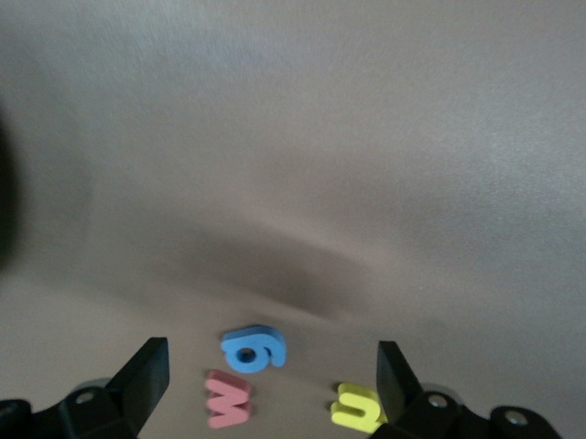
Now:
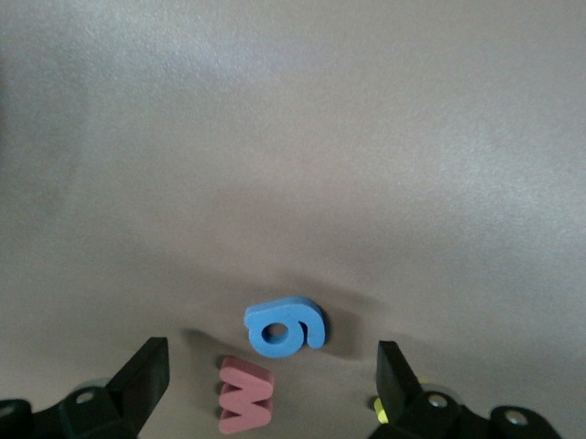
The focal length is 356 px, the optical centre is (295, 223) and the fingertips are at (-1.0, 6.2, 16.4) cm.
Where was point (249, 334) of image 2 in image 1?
[226, 355]
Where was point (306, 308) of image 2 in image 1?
[269, 337]
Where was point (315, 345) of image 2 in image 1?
[278, 364]
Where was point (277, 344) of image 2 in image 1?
[248, 363]
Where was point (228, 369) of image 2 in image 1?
[212, 380]
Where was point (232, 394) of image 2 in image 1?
[216, 399]
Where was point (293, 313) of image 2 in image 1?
[259, 340]
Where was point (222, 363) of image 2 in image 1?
[208, 375]
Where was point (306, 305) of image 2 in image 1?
[268, 335]
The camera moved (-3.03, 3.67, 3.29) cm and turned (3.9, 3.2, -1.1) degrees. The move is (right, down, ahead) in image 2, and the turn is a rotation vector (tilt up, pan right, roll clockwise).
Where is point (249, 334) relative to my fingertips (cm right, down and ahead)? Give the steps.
Same point in image 1: (226, 355)
Lens distortion: small
With the camera's turn undone = (226, 355) rotated by (-3.9, -3.2, 1.1) degrees = (200, 384)
Disparity in y = 384 - 334 = 50 px
Pixels from centre = 384 - 223 = 161 px
Depth = (focal length * move down - pixels from centre * move ahead) / disparity = (356 * 3.67 - 161 * 3.29) / 50 = (1306.52 - 529.69) / 50 = 776.83 / 50 = 15.5 cm
Right of the camera = (x - centre x) * depth / focal length = (249 - 295) * 15.5 / 356 = -2.0 cm
Down from the camera = (y - centre y) * depth / focal length = (334 - 223) * 15.5 / 356 = 4.8 cm
From the fingertips = (right, down, depth) - fingertips = (-2.0, 4.8, 15.5) - (-1.0, 6.2, 16.4) = (-1.0, -1.4, -0.9) cm
Is that point where the fingertips would close? maybe
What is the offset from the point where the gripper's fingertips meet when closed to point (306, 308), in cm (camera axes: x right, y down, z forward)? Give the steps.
Same point in image 1: (269, 337)
Lens distortion: small
With the camera's turn undone = (269, 337) rotated by (-3.9, -3.2, 1.1) degrees = (246, 364)
Disparity in x = 246 - 306 = -60 px
Pixels from centre = 246 - 295 = -49 px
Depth = (focal length * move right - pixels from centre * move ahead) / disparity = (356 * (-3.03) - (-49) * 3.29) / (-60) = (-1078.68 - (-161.21)) / (-60) = -917.47 / (-60) = 15.3 cm
Right of the camera = (x - centre x) * depth / focal length = (306 - 295) * 15.3 / 356 = 0.5 cm
Down from the camera = (y - centre y) * depth / focal length = (308 - 223) * 15.3 / 356 = 3.7 cm
From the fingertips = (right, down, depth) - fingertips = (0.5, 3.7, 15.3) - (-1.0, 6.2, 16.4) = (1.5, -2.5, -1.1) cm
Is that point where the fingertips would close? no
